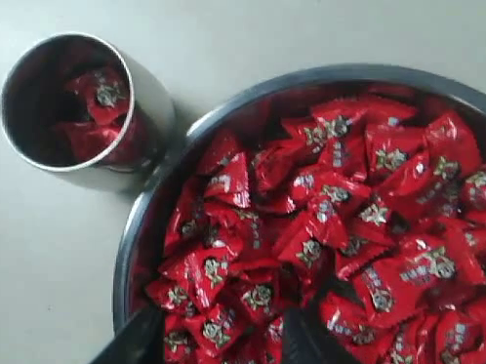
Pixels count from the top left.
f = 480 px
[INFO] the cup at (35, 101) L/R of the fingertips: left
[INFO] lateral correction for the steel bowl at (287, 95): right
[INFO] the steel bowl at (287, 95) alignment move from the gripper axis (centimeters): right 3.3, then up 4.3
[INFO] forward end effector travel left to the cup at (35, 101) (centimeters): 14.8
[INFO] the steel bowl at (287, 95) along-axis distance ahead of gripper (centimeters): 14.8
